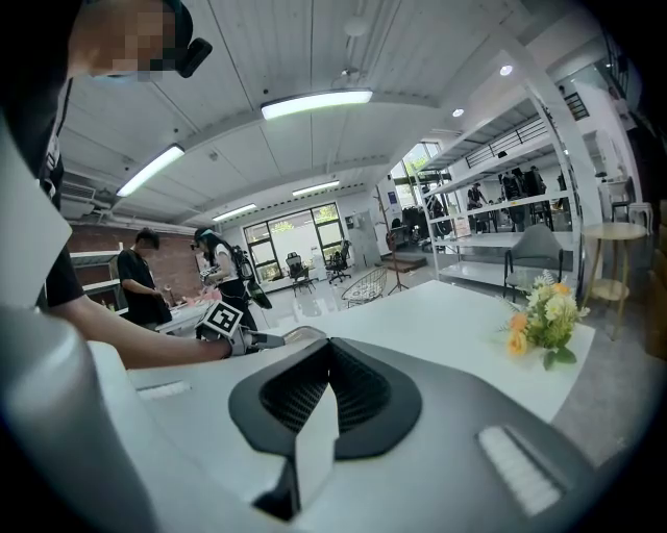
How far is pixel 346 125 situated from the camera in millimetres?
2109

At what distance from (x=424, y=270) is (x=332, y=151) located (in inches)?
123.38

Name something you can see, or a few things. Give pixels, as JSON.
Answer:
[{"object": "container", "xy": [298, 335]}]

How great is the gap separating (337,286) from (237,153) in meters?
3.49

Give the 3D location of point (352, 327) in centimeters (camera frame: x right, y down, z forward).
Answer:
(7.5, 20.8, 48.6)

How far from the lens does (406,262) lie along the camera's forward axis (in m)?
3.62

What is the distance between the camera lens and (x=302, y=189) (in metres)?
3.66

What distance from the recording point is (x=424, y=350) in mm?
296

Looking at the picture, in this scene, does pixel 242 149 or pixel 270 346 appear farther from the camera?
pixel 242 149

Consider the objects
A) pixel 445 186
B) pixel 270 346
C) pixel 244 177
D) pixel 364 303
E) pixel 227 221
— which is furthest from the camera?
pixel 227 221

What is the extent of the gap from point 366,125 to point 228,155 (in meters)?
2.36

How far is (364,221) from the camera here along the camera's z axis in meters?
4.78

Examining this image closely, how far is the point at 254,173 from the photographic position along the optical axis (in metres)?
2.80

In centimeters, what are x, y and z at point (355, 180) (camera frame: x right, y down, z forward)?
(81.3, -256.8, 452.7)

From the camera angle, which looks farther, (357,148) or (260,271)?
(260,271)

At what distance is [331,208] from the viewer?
15.366ft

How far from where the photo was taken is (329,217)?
469.8 cm

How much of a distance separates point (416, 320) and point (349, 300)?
114.6cm
